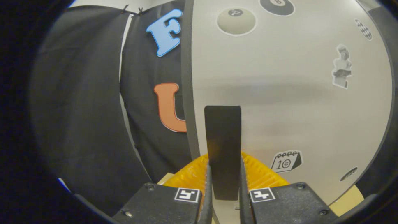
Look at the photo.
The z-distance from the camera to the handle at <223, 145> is 11.5 cm.
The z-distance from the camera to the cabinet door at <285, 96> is 13.4 cm.
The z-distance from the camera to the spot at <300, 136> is 13.6 cm.
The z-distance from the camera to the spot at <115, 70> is 80.8 cm.
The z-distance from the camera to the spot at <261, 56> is 13.4 cm.
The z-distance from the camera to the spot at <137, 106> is 91.1 cm.
